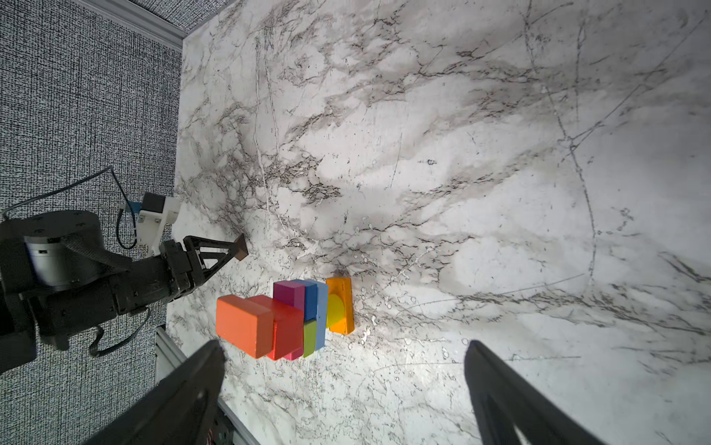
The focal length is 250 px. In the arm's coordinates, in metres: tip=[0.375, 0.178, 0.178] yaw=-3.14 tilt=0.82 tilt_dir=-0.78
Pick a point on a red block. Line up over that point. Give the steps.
Red block: pixel (287, 316)
Where the gripper would land: (452, 284)
Gap right in the picture ≈ -0.103 m
Gap up in the picture ≈ -0.019 m
Picture right, in the arm's axes = (cos(yaw), sin(yaw)) = (cos(-3.14), sin(-3.14)) = (-1.000, -0.002)
Picture up, in the arm's axes = (-sin(yaw), cos(yaw)) = (0.002, -1.000)
Move = gap right × picture right + gap up × picture up = -0.103 × (-1.000, -0.002) + (-0.019) × (0.002, -1.000) = (0.103, 0.019) m
Target = tip + move = (0.375, 0.178) + (0.103, 0.019) = (0.478, 0.197) m
Distance to move = √(0.103² + 0.019²) = 0.105 m
Already lined up (within 0.02 m)? 0.105 ≥ 0.02, so no
